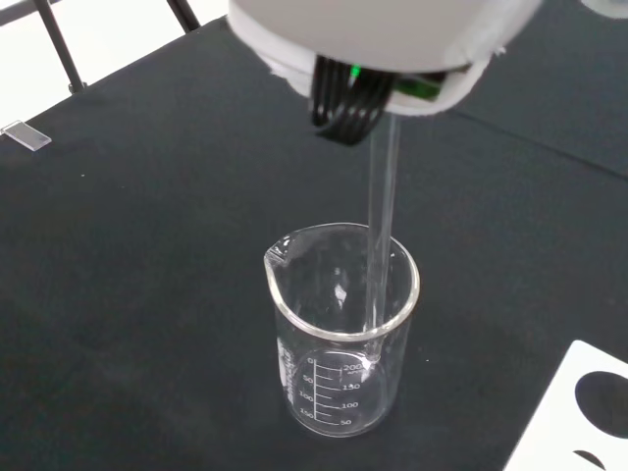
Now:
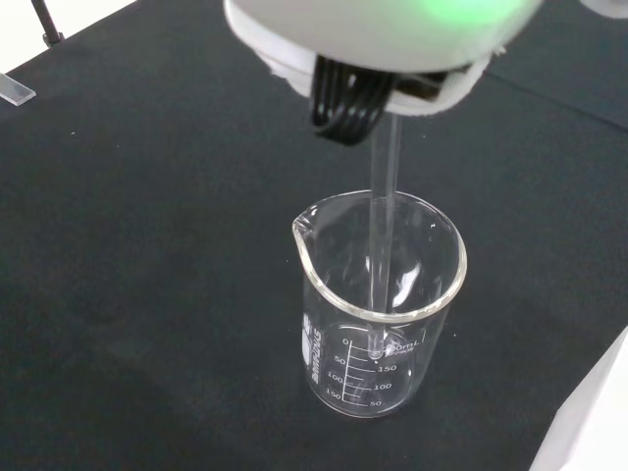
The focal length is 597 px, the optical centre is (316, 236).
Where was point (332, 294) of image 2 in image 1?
[298, 319]
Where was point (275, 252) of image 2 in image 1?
[262, 283]
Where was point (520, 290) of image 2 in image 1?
[492, 318]
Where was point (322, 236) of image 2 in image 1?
[292, 267]
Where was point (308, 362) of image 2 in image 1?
[284, 383]
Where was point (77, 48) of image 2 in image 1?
[94, 97]
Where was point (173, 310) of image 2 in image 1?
[165, 336]
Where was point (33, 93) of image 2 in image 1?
[49, 140]
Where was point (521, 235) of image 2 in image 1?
[496, 267]
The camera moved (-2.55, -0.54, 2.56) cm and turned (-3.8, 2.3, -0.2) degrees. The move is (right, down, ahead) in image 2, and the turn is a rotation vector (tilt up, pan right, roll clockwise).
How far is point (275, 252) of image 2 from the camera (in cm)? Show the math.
In image 1: (262, 283)
Lens distortion: small
Corrected for the turn = (262, 283) rotated by (3.8, -2.3, 0.2) degrees = (238, 243)
Disparity in x = 238 - 275 = -37 px
Pixels from centre = 238 - 316 = -78 px
Depth = (focal length * move right - pixels from centre * move ahead) / disparity = (597 * (-2.55) - (-78) * 2.56) / (-37) = (-1522.35 - (-199.68)) / (-37) = -1322.67 / (-37) = 35.7 cm
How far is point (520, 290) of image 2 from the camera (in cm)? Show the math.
In image 1: (492, 318)
Lens distortion: small
Corrected for the turn = (492, 318) rotated by (3.8, -2.3, 0.2) degrees = (465, 278)
Disparity in x = 465 - 520 = -55 px
Pixels from centre = 465 - 316 = 149 px
Depth = (focal length * move right - pixels from centre * move ahead) / disparity = (597 * (-2.55) - 149 * 2.56) / (-55) = (-1522.35 - 381.44) / (-55) = -1903.79 / (-55) = 34.6 cm
